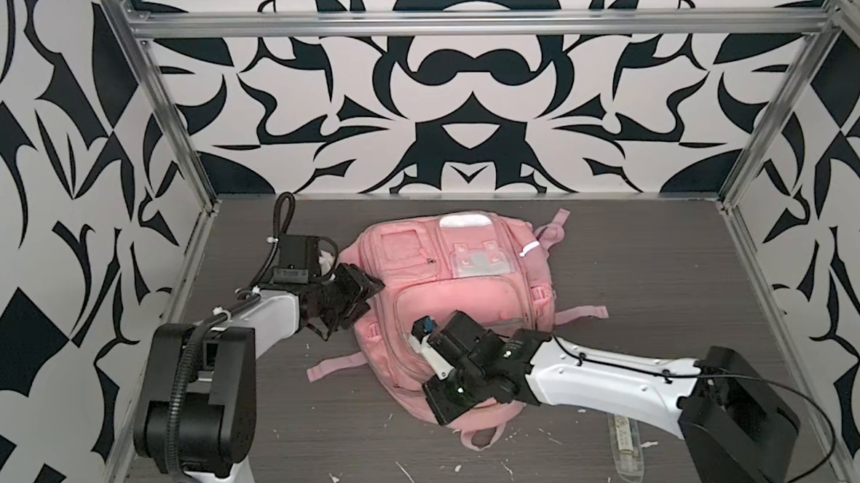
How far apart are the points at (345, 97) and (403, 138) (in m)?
0.147
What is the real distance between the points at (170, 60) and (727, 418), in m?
1.052
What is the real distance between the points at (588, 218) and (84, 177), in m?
0.957
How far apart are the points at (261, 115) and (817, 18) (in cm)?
103.8
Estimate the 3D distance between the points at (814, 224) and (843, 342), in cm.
21.9
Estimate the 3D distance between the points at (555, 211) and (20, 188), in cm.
93.5
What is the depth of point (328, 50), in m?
1.019
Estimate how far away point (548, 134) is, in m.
1.161
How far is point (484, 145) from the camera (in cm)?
118.5
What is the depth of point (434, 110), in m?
1.114
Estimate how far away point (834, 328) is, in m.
0.964
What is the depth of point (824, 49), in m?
0.983
